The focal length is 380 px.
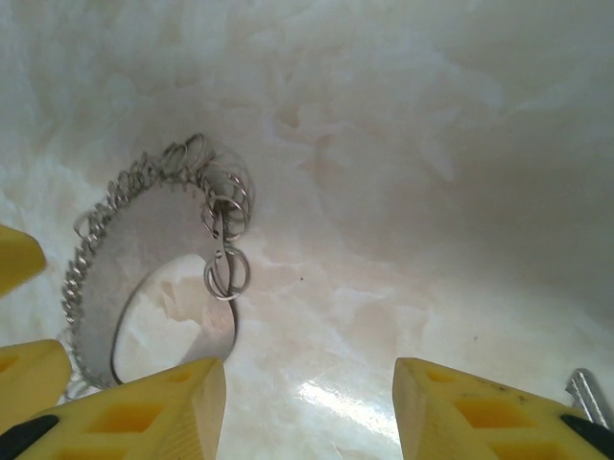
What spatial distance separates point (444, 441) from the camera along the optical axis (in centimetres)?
6.2

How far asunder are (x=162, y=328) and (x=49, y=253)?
0.137 m

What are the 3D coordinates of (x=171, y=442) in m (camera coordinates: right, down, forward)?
(-0.022, 0.034, 0.061)

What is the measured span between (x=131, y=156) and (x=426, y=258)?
0.183 metres

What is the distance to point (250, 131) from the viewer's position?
7.01 inches

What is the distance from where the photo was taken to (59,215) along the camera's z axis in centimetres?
27.3

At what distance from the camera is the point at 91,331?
0.253m

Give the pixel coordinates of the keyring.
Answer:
[223, 206]

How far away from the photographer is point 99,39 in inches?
9.60

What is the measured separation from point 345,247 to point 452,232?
0.042 m

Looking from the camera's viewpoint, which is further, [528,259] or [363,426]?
[363,426]

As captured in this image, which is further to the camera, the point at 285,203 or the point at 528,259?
the point at 285,203

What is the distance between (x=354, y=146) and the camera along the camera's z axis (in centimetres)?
15.1

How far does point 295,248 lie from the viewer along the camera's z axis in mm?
166

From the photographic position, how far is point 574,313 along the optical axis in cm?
11.3

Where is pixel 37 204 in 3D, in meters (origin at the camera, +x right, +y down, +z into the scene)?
(-0.209, -0.023, 0.290)

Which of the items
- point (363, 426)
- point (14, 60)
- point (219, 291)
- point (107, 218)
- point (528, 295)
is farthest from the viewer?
point (14, 60)

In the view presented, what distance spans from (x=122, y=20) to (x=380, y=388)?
9.98 inches
